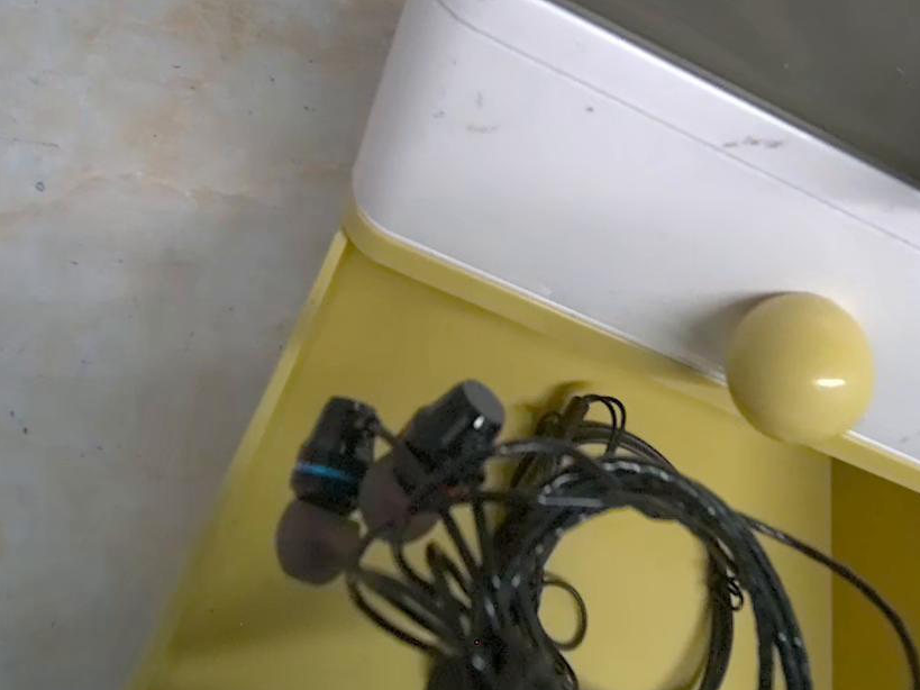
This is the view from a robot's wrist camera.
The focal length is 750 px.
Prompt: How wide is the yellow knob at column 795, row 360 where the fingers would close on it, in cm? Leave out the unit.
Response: 2.7

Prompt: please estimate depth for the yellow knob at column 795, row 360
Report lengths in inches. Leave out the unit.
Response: 5.8

